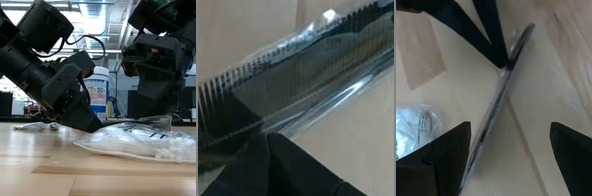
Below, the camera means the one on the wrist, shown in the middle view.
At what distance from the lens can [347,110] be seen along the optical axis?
129 millimetres

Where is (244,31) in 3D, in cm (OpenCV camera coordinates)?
(-1.9, -2.4, 13.3)

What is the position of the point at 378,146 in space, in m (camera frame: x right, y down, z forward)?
(0.026, 0.015, 0.126)

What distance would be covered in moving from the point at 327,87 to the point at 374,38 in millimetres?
24

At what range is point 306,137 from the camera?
0.120 metres

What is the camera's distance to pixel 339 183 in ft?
0.248

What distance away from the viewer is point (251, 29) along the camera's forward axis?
13.4 centimetres

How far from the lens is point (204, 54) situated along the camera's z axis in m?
0.123

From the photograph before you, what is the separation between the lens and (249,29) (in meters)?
0.134

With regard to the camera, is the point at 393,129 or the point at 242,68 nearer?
the point at 242,68

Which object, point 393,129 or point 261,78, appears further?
point 393,129

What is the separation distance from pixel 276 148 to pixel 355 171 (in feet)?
0.120

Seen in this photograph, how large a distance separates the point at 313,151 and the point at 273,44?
1.63 inches

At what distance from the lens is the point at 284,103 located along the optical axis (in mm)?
115

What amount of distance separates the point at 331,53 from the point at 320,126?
0.024m

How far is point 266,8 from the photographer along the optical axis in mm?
141

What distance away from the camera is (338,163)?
0.119 meters

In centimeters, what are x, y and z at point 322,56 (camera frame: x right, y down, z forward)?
(0.8, -1.3, 12.0)

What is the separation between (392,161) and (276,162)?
5.2 cm

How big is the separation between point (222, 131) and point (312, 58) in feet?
0.119
